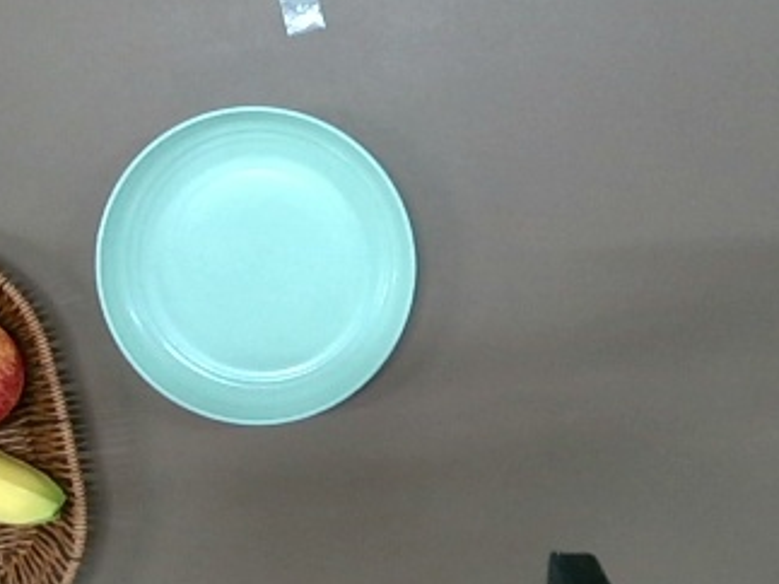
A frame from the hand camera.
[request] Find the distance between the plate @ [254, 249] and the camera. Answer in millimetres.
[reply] 596 millimetres, roughly.
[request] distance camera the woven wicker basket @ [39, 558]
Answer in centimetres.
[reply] Roughly 60.7 centimetres from the viewpoint.
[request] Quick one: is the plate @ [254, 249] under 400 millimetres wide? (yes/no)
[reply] Yes
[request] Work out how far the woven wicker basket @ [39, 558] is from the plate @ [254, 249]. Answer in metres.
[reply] 0.247 metres
